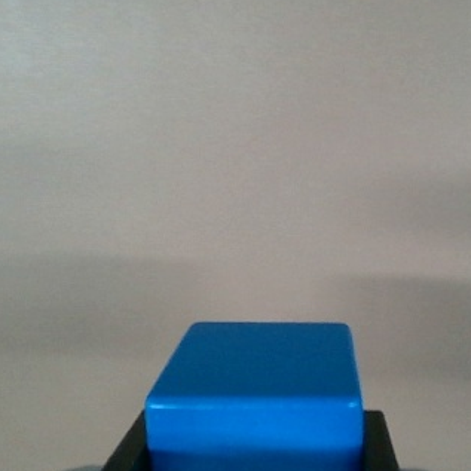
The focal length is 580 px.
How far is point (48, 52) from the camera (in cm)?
29.5
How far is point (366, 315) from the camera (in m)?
0.318
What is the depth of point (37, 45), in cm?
29.4
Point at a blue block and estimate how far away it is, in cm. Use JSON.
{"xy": [256, 404], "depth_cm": 12.8}
